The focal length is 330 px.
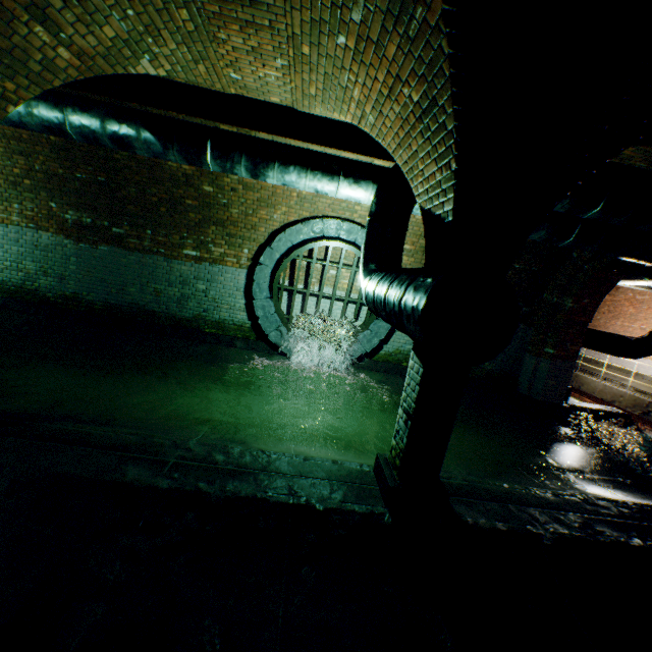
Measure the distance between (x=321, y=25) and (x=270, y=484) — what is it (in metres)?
4.31

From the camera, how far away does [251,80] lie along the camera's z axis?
13.7 feet

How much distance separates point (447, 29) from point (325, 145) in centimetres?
379

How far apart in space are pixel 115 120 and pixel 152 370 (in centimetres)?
429

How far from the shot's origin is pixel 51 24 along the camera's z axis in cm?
283

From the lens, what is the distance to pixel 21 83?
9.98 feet

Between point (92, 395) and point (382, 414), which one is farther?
point (382, 414)

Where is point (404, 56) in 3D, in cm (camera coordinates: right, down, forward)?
(60, -206, 249)

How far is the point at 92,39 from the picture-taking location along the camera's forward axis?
313 centimetres

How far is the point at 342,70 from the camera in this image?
10.8ft

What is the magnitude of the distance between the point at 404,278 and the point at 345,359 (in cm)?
536

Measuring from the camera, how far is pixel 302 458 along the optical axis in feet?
12.5

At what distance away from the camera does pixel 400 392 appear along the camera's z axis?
7.75 m

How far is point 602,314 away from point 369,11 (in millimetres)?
21121

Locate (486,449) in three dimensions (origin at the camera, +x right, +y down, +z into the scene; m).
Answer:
(3.00, 2.32, 6.10)

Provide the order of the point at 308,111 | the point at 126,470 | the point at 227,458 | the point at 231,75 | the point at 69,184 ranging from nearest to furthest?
the point at 126,470 < the point at 227,458 < the point at 231,75 < the point at 308,111 < the point at 69,184

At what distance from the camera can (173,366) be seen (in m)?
6.86

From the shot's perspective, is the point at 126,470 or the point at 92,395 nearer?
the point at 126,470

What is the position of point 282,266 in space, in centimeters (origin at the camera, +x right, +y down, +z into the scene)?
(-96, -132, 721)

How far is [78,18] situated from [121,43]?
1.50 feet

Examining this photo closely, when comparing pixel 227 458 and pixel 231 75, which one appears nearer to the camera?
pixel 227 458

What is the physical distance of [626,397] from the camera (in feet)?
44.0

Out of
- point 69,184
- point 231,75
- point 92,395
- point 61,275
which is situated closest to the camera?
point 231,75
